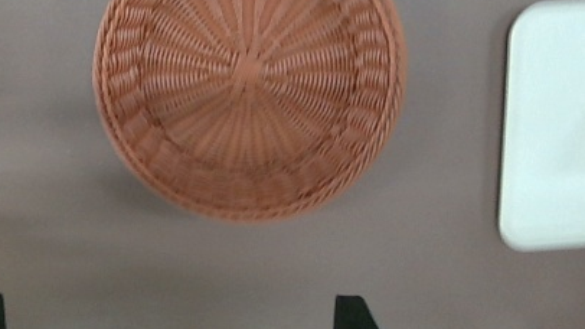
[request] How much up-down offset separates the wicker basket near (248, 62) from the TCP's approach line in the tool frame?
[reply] up by 4.6 cm
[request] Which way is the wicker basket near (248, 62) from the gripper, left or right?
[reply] right
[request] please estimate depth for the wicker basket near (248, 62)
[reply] approximately 56.5 cm
